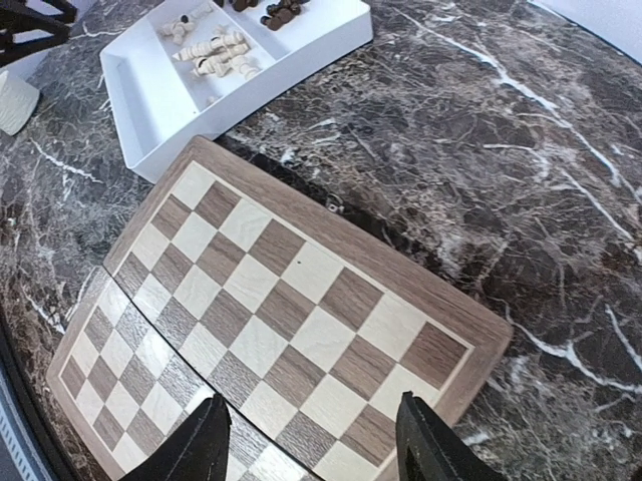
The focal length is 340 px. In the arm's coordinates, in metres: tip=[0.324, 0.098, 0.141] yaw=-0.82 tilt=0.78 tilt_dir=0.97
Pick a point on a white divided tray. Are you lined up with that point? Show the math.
White divided tray: pixel (162, 107)
Going straight down, the gripper lands at: (352, 381)
Error right in the image ≈ -0.197 m
Error up in the image ≈ 0.264 m
Image right, in the arm's axes = (cos(yaw), sin(yaw)) = (cos(-0.82), sin(-0.82)) = (0.682, -0.731)
Image up, in the arm's axes = (-sin(yaw), cos(yaw)) = (0.731, 0.682)
Move = error right × image right + error up × image up = -0.197 × (0.682, -0.731) + 0.264 × (0.731, 0.682) = (0.059, 0.324) m
Target = tip + move = (0.324, 0.098) + (0.059, 0.324) = (0.383, 0.422) m
Distance to move = √(0.059² + 0.324²) = 0.329 m
Lined up (within 0.02 m)? 0.329 ≥ 0.02, so no
